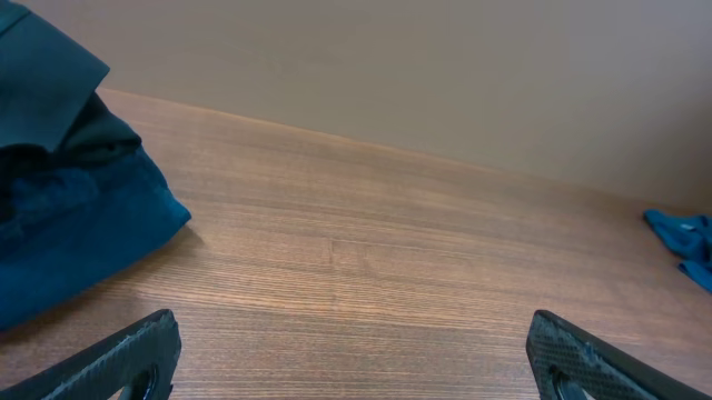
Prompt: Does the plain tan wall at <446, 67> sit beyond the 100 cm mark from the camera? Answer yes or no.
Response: no

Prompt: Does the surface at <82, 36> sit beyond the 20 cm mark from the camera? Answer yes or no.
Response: yes

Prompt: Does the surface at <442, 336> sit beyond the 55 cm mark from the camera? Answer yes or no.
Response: no

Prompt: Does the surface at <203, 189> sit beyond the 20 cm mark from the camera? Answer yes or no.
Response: yes

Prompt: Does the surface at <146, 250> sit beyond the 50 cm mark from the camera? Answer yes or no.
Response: no

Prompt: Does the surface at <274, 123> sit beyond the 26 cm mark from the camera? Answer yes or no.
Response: yes

